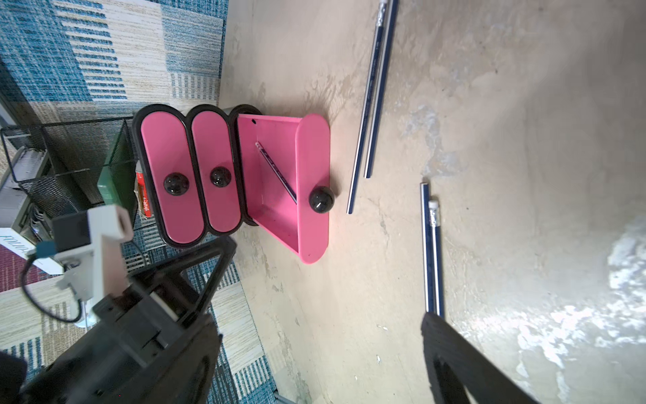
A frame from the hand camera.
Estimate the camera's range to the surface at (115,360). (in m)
Approx. 0.176 metres.
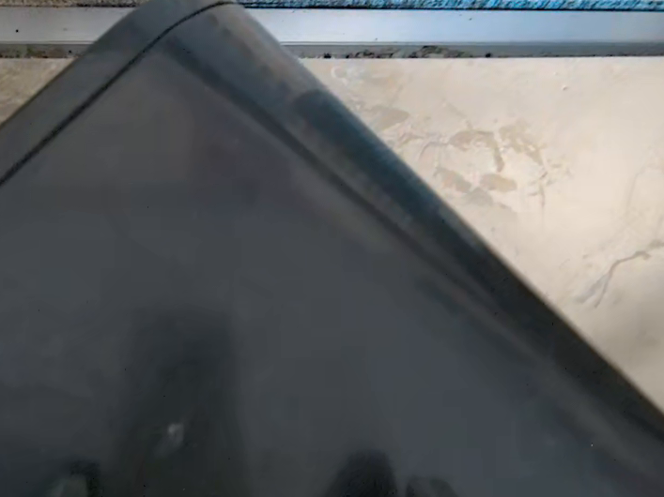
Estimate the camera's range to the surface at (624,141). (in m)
Approx. 0.337 metres.
